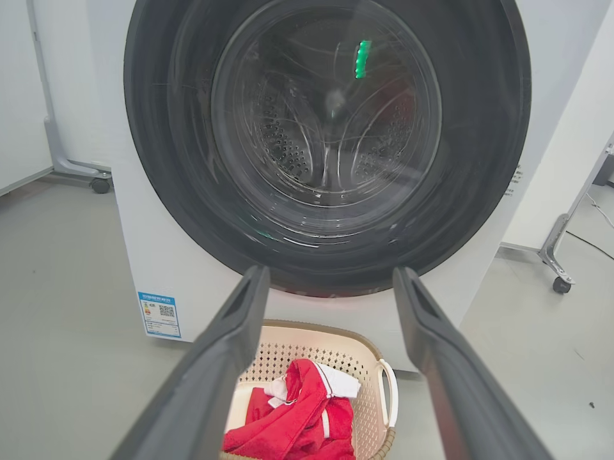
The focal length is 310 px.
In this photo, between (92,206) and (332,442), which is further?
(92,206)

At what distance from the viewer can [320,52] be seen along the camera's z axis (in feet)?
1.282

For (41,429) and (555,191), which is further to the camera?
(555,191)

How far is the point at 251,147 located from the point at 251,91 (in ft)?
0.248

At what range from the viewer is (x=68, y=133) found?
3.582ft

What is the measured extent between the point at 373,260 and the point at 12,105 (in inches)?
44.52

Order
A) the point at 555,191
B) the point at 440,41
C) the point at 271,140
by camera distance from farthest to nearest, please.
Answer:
the point at 555,191 → the point at 271,140 → the point at 440,41

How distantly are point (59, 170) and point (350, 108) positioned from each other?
1.137 metres

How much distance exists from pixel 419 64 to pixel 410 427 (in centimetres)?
57.7

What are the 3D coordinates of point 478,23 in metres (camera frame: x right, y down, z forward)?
(0.169, -0.206, 0.297)

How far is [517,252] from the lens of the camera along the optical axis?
1.129 m

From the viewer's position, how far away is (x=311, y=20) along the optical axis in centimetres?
36.4

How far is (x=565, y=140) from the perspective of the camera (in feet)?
2.845

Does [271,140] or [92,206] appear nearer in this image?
[271,140]

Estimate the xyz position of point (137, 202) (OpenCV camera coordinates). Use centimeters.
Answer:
(-24.5, -3.9, 48.1)

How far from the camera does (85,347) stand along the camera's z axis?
0.546 m

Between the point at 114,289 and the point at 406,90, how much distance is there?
672mm

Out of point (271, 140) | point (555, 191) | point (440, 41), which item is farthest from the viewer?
point (555, 191)

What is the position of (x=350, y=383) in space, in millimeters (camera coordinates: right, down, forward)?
(70, 244, 479)

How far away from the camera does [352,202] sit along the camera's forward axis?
469mm

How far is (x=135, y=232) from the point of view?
0.507 m

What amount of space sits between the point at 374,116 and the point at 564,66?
0.735ft

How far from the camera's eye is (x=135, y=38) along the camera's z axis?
0.361 metres
